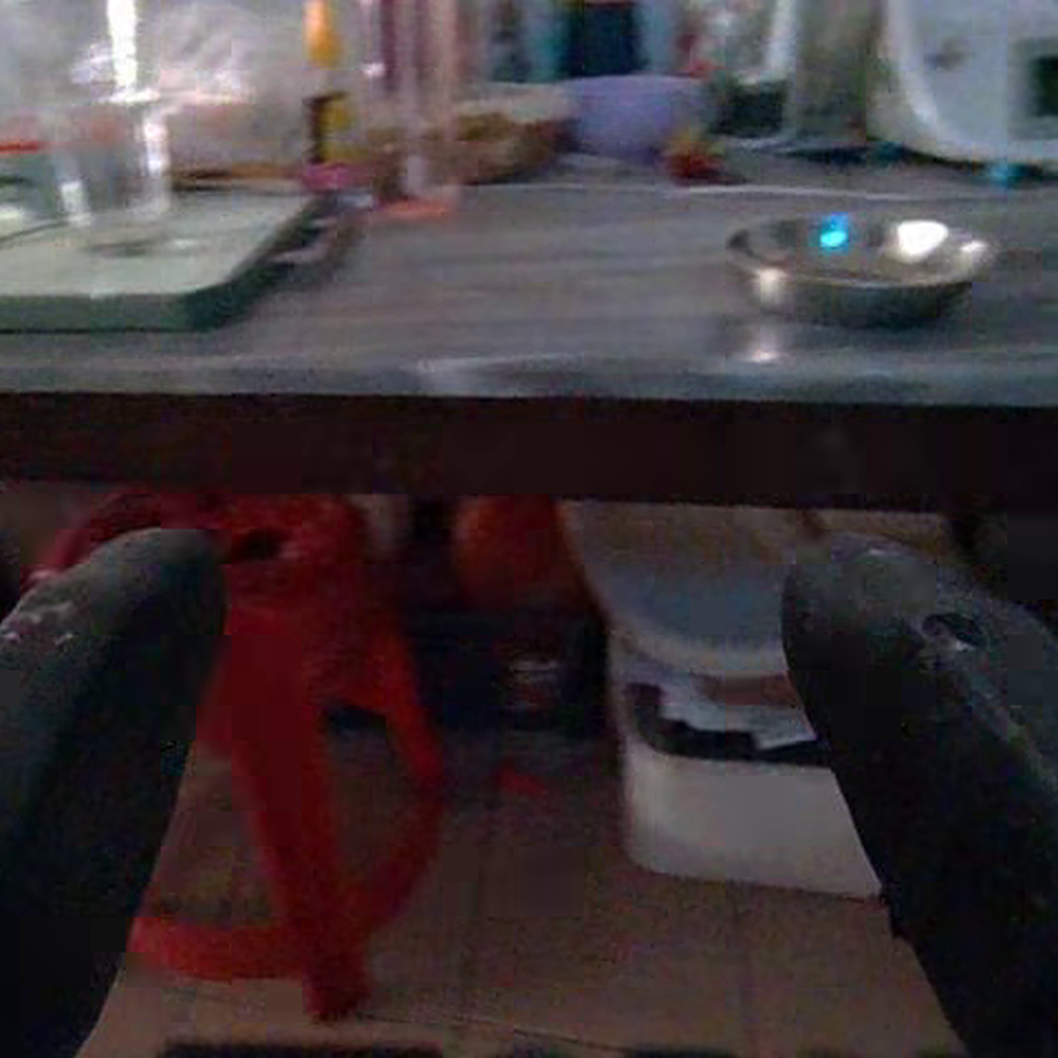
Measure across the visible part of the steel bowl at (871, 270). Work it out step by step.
True size ≈ 12.3 cm
Endpoints: (739, 270), (986, 270)
Size in pixels = 986 - 739 = 247 px
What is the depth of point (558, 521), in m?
0.998
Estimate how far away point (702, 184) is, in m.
0.741
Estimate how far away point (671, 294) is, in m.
0.504
